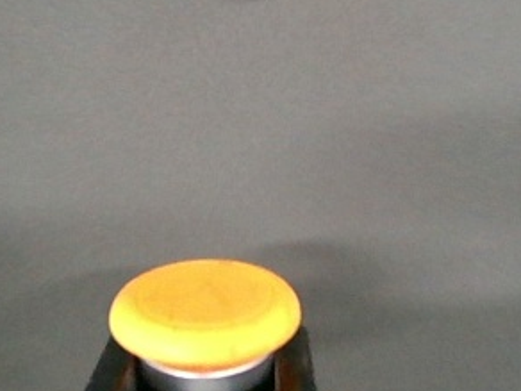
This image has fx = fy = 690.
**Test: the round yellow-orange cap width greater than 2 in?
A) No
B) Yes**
A

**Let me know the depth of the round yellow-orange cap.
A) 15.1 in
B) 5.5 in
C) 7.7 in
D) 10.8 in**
B

